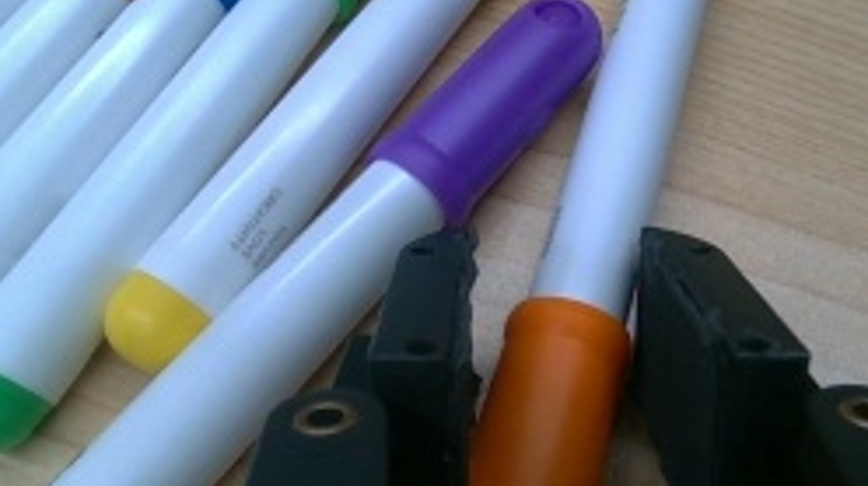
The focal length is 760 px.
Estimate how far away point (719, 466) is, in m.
0.069
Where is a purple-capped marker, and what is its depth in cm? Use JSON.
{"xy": [155, 459], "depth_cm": 9.1}
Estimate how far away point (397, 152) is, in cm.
11.1
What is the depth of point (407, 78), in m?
0.126
